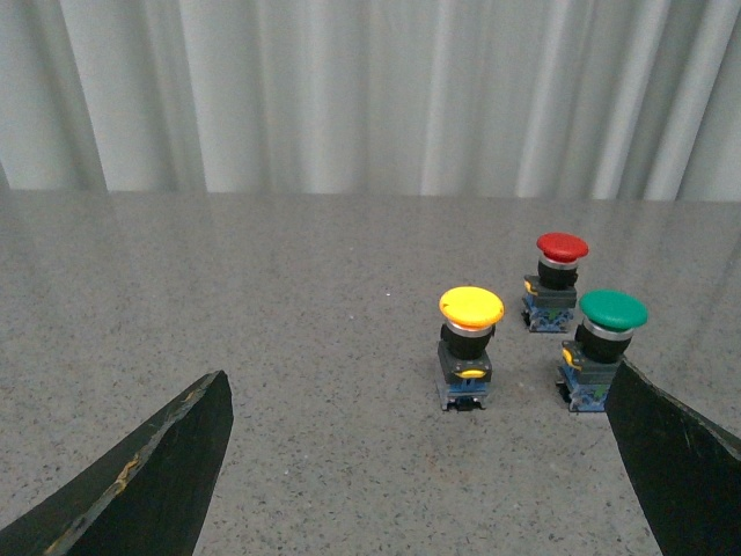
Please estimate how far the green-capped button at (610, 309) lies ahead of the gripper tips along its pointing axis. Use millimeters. Still 155 millimeters.
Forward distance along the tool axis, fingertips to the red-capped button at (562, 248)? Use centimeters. About 24.0 centimeters along the axis.
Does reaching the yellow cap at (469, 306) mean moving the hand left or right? Right, as far as I can tell.
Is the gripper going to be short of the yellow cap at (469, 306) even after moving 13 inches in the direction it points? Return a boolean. false
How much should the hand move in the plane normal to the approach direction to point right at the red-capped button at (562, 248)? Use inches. The alignment correction needed for the red-capped button at (562, 248) in the tool frame is 5.4 inches to the right and 3.2 inches down.
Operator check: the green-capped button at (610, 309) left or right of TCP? Right, as far as I can tell.
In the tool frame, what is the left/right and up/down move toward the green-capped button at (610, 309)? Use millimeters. Go 137 millimeters to the right and 82 millimeters down.
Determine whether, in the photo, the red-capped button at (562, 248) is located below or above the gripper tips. The red-capped button at (562, 248) appears above the gripper tips in the photo.
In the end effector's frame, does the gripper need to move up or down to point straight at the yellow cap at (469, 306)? For pointing at the yellow cap at (469, 306), the required vertical shift in the gripper's own frame is down.
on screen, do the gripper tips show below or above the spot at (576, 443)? In the shot, the gripper tips are above the spot at (576, 443).
